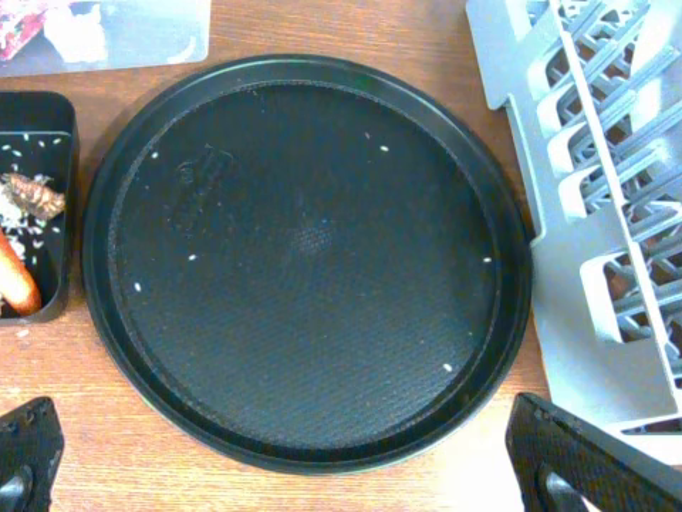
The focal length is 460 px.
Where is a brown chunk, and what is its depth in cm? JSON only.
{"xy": [36, 195], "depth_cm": 35.0}
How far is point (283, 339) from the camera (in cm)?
35.4
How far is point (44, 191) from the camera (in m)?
0.352
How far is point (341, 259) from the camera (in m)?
0.384
